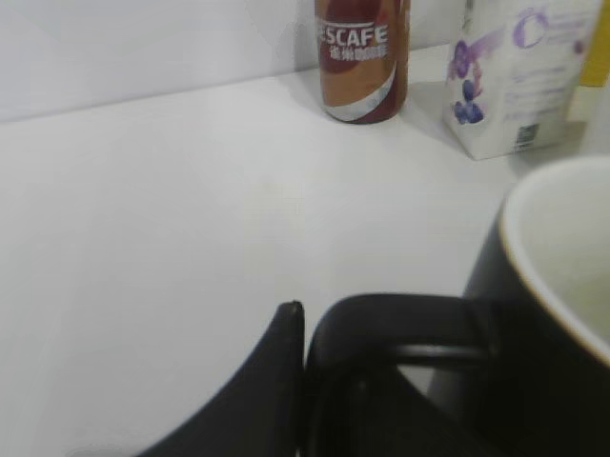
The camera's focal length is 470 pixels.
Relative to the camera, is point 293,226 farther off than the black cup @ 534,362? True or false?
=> true
